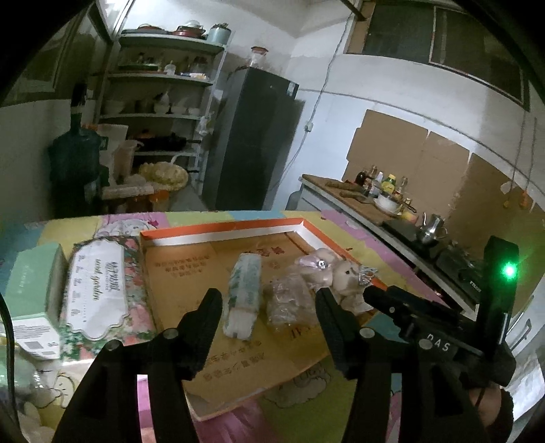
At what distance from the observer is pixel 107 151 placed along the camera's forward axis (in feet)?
2.669

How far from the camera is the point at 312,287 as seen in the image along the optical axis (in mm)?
235

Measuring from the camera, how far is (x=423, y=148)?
1.032 meters

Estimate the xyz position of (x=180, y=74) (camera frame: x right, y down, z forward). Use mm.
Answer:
(-829, -1484, 1335)

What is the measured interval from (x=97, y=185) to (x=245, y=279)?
2.930 ft

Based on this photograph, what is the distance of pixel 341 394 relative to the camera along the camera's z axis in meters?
0.155

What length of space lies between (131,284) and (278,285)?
146 mm

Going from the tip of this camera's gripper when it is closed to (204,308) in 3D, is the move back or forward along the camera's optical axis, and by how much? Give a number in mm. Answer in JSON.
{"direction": "back", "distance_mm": 37}

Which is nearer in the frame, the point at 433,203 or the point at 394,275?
the point at 394,275

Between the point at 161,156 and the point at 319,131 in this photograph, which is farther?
the point at 319,131

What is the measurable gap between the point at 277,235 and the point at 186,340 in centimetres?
31.4

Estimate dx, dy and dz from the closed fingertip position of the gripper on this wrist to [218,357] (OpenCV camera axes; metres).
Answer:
(-0.048, 0.074, 0.033)

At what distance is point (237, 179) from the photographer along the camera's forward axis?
196.6 cm

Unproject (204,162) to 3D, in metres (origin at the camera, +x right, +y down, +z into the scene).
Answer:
(-0.716, -0.806, 2.060)

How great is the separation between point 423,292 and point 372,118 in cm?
148.3

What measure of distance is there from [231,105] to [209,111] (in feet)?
0.646

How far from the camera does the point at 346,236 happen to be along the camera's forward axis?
1.561ft

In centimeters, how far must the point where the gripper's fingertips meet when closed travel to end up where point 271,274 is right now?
15.8

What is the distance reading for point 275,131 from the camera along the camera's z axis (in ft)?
6.068

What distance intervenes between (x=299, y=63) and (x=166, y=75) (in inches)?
58.87

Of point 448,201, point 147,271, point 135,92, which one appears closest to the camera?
point 147,271

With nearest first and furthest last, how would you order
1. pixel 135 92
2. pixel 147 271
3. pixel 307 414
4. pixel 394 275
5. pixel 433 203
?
pixel 307 414 → pixel 147 271 → pixel 394 275 → pixel 433 203 → pixel 135 92

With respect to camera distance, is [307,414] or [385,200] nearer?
[307,414]

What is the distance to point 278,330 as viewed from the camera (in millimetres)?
209

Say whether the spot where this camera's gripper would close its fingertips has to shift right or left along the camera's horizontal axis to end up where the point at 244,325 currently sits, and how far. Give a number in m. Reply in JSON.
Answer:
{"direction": "left", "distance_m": 0.023}

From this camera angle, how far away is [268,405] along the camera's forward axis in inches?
5.35

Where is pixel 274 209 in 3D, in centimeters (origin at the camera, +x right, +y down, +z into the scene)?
(4.3, -33.1, 241.7)
